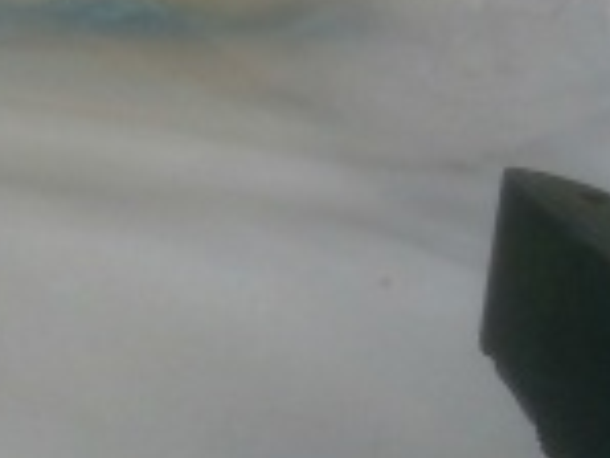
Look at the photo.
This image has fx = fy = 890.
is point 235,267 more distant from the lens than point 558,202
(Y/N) Y
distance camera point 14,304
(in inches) Around 8.4 in
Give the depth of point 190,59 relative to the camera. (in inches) Around 10.7 in
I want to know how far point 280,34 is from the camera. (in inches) Around 10.7 in
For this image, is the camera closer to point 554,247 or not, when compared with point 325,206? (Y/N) Y
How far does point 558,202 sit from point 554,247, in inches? Around 0.2 in
